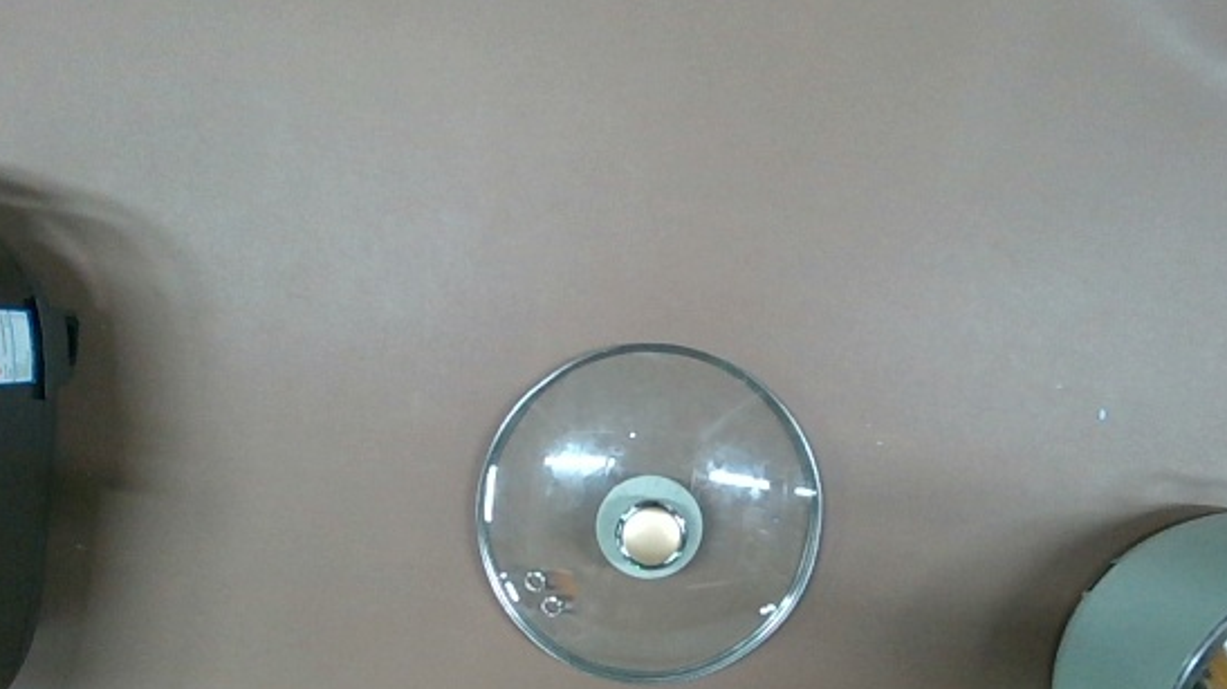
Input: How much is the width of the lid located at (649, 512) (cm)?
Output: 24
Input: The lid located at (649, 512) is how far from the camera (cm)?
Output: 56
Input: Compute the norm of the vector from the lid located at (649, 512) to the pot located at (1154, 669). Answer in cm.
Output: 31
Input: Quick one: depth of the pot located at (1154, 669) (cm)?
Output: 50
